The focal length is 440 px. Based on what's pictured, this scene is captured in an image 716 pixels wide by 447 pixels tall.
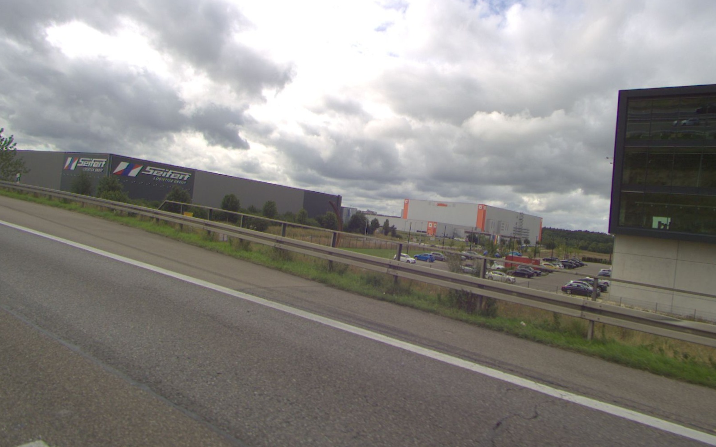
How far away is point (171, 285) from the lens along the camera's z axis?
24.7ft

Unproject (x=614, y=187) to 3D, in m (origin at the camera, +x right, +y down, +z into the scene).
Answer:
(30.56, -4.08, 50.77)

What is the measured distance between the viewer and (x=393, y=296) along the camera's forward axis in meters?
8.98

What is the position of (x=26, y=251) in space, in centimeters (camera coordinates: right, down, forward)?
(-633, 50, 893)

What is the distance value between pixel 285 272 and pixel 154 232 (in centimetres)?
791

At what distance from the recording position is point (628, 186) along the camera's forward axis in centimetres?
5028

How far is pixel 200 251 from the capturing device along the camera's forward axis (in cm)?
1290

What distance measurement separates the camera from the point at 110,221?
18416mm

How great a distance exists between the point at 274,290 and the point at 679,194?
55.0 m

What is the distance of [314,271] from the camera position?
1091 cm

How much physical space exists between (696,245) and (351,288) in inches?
2197

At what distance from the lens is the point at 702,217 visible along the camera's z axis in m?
65.2

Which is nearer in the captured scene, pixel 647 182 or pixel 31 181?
pixel 31 181

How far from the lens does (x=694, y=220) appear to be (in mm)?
65261

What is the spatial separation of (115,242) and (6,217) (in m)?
5.30

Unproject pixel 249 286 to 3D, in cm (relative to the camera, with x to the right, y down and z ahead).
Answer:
(-198, 111, 826)

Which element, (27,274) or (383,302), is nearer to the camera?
(27,274)

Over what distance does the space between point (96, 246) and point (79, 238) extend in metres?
1.48

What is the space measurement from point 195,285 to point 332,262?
3858 millimetres

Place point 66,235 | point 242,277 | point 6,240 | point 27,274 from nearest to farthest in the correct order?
1. point 27,274
2. point 242,277
3. point 6,240
4. point 66,235

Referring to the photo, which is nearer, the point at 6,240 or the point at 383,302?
the point at 383,302

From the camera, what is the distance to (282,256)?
12.2m

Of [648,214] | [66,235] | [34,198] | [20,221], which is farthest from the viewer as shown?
[648,214]
